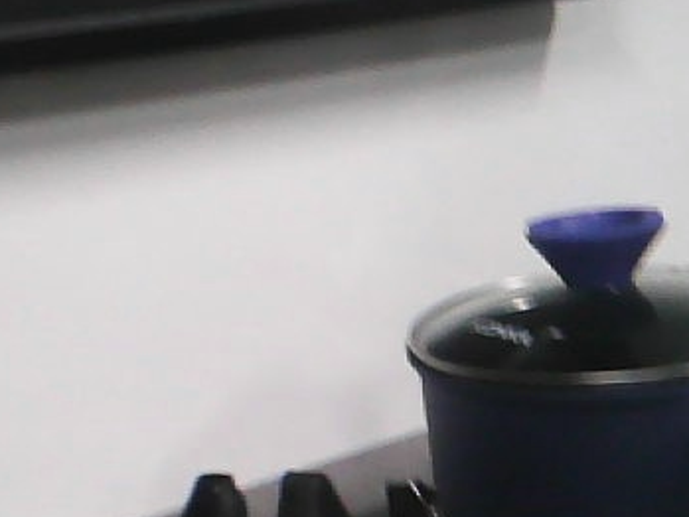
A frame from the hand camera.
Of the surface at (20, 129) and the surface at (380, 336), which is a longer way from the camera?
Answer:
the surface at (380, 336)
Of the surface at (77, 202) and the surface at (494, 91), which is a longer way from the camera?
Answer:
the surface at (494, 91)
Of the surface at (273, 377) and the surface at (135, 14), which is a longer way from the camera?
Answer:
the surface at (273, 377)
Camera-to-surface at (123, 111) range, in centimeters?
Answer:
57.6 cm
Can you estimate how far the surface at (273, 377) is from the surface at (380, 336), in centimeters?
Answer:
8.4 cm
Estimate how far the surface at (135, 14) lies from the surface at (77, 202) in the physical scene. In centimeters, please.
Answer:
12.1 cm
